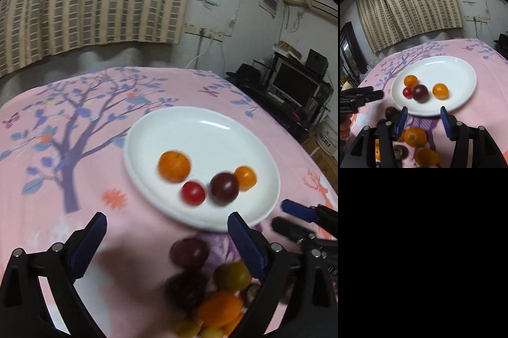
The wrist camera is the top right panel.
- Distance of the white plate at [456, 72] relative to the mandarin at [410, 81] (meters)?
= 0.15
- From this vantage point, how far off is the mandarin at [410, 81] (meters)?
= 0.23
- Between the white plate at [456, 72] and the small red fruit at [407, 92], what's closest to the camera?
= small red fruit
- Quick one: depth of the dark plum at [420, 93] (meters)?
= 0.18
